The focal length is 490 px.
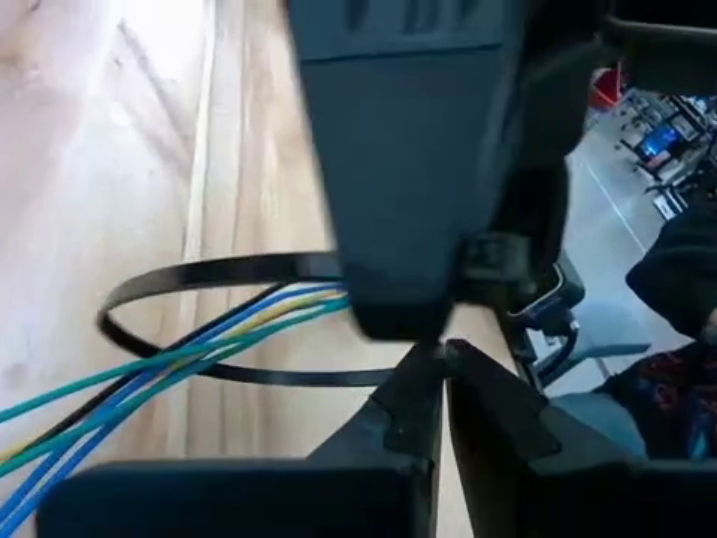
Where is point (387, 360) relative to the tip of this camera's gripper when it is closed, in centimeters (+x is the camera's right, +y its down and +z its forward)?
(-0.5, 2.5, 13.1)

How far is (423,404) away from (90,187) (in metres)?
0.18

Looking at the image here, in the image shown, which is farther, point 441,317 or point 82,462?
point 82,462

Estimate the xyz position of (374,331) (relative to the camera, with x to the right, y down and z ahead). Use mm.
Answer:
(2, 9, 69)

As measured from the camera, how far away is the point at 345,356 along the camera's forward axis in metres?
0.23

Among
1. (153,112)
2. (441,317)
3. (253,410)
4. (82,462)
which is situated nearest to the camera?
(441,317)

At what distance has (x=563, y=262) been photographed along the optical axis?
0.967 feet

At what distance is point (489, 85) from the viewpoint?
0.221 ft

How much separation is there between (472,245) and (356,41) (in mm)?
36

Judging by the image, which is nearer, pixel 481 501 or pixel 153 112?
pixel 481 501

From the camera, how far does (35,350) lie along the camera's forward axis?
157mm

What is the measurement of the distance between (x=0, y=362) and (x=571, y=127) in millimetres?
173

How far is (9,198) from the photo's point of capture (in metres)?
0.18

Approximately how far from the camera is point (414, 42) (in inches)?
2.82

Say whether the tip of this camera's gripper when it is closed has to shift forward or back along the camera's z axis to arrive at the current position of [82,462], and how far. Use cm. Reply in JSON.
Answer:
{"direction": "forward", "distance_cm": 3.8}

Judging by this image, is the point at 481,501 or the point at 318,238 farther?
the point at 318,238

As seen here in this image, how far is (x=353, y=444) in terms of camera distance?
0.199 feet

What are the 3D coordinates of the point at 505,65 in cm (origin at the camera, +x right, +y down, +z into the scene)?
(2.1, -2.9, 6.8)

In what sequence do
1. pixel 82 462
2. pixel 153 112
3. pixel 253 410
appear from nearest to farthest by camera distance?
pixel 82 462 → pixel 253 410 → pixel 153 112

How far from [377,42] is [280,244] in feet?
0.58

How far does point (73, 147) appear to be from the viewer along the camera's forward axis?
0.697 ft

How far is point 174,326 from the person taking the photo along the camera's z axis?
0.19 m

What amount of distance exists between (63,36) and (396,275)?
262mm

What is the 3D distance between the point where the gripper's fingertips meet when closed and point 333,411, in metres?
0.11

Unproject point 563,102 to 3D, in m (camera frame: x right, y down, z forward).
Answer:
(0.048, -0.039, 0.109)

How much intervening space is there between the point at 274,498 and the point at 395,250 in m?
0.04

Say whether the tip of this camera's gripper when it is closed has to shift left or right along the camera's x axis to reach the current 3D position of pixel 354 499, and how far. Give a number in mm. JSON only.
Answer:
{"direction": "left", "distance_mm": 20}
